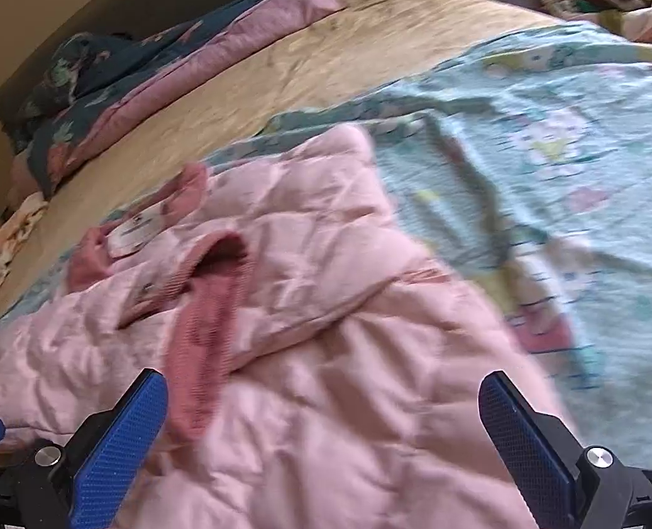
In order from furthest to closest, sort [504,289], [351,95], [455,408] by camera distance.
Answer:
[351,95], [504,289], [455,408]

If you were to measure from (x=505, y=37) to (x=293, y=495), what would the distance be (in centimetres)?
58.9

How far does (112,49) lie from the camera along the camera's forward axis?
1.30 m

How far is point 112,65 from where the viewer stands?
114.8 cm

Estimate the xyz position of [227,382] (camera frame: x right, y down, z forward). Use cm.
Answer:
(-6.0, 7.2, 22.1)

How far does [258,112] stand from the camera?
2.026 ft

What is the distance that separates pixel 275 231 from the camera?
0.854 ft

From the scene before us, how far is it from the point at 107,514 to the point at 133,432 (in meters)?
0.03

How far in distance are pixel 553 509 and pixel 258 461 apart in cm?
15.5

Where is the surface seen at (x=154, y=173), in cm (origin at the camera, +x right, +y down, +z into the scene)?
(-31.1, -16.6, 64.2)

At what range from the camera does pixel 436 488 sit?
0.13 meters

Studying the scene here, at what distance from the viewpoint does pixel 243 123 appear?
60.5cm

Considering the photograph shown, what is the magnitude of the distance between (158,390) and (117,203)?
0.65 m

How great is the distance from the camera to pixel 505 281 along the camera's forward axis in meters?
0.22

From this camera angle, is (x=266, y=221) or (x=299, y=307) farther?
(x=266, y=221)

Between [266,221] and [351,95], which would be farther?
[351,95]

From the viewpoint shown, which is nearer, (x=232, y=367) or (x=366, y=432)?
(x=366, y=432)

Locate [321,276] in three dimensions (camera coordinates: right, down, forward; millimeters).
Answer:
(-3, 7, 222)

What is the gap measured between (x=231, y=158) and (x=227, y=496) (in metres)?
0.43

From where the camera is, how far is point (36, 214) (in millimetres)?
1017

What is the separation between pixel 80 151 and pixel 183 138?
64.9 centimetres

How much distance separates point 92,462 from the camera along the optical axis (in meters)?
0.07

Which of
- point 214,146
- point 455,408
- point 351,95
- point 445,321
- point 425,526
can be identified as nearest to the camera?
point 425,526
